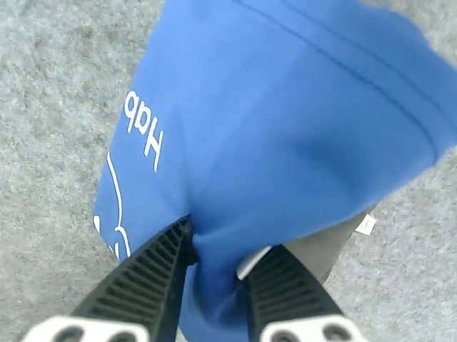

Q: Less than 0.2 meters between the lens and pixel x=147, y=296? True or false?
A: True.
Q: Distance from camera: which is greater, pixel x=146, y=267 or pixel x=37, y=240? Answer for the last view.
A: pixel x=37, y=240
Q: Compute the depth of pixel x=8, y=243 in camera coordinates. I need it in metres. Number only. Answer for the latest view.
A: 0.236
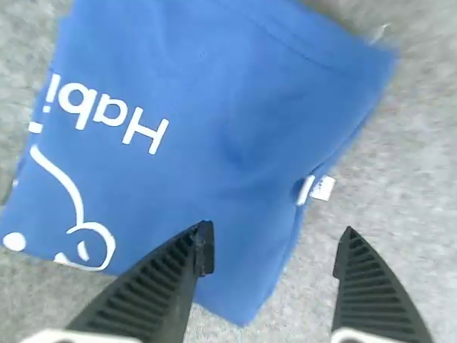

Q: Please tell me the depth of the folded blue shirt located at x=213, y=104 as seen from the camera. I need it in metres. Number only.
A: 0.175
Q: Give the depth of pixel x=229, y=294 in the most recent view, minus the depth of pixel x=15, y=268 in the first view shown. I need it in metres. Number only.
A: -0.050
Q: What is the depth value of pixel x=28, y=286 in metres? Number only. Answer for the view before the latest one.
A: 0.245
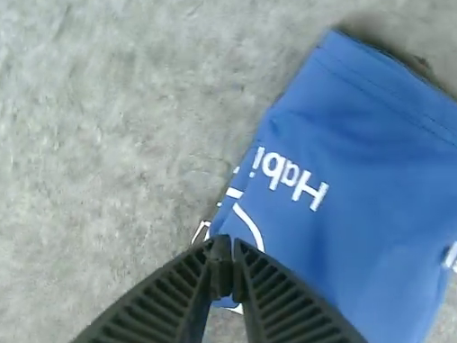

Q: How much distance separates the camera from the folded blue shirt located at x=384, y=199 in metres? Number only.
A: 0.224
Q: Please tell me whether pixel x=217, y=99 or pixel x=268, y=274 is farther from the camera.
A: pixel x=217, y=99
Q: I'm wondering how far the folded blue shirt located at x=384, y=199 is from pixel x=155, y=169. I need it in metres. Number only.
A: 0.136
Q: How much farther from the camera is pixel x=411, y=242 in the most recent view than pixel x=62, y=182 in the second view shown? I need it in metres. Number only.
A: 0.052
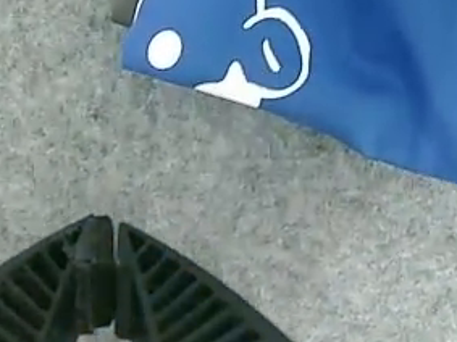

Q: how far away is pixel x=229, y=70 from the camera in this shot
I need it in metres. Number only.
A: 0.225
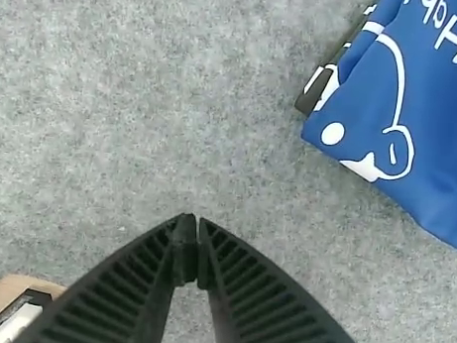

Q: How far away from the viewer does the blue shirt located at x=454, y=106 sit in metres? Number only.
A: 0.227
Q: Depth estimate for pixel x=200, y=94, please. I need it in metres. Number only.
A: 0.239
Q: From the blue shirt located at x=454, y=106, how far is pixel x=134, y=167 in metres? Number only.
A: 0.170
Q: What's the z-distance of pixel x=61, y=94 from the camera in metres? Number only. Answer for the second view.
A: 0.162
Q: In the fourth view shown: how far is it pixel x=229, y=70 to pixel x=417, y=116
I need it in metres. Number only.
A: 0.065
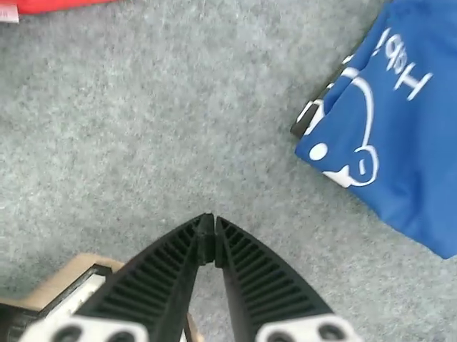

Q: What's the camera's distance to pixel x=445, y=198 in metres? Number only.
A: 0.222
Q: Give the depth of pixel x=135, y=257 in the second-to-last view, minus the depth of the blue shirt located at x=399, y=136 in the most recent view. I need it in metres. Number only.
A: -0.111
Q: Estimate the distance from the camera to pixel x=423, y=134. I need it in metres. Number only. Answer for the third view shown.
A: 0.222
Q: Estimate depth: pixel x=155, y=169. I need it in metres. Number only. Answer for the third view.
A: 0.250
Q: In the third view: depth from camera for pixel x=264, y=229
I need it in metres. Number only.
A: 0.228
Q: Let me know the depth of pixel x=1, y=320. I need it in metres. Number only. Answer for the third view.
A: 0.260
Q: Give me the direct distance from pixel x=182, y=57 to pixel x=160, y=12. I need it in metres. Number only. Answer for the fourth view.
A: 0.015
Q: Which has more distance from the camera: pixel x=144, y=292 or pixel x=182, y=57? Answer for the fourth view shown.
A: pixel x=182, y=57
